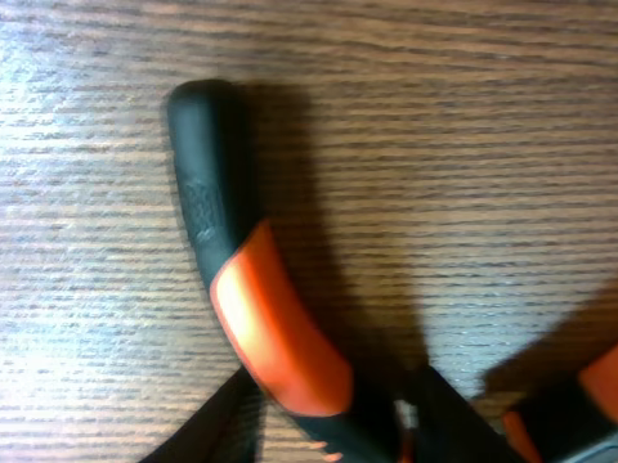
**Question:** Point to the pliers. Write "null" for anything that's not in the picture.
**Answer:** (258, 309)

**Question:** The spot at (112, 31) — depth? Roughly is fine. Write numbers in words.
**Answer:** Seventy-three millimetres

